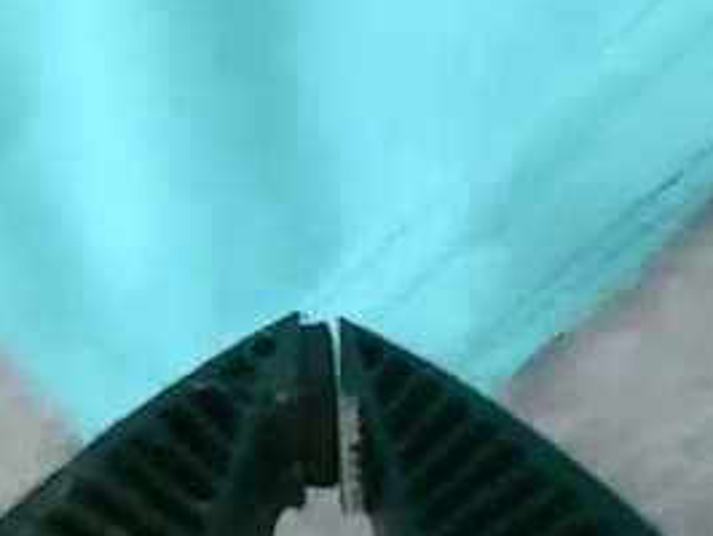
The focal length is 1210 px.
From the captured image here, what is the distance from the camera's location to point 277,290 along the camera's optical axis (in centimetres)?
19.3

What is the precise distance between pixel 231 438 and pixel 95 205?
0.082 metres

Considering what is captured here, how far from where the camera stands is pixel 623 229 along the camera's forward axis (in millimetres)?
186

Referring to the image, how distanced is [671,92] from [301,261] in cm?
6.2

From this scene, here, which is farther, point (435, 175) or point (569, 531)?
point (435, 175)

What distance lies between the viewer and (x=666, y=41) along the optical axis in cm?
17.2

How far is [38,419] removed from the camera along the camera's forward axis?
205 mm

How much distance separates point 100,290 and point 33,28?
0.043 m

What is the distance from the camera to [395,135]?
0.181m

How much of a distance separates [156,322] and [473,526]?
4.09 inches

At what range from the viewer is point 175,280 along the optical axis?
0.193m

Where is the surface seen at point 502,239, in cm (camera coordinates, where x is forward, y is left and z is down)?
(18.8, -2.3, -0.4)

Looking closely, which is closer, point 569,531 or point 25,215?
point 569,531

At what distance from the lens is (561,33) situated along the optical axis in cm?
17.2

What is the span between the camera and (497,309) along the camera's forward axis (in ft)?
0.634

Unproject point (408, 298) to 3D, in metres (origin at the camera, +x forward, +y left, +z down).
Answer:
(0.193, -0.008, 0.005)

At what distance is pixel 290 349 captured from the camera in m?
0.127

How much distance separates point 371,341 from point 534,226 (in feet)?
0.206

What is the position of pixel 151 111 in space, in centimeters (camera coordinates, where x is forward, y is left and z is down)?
(18.0, 3.0, -2.3)
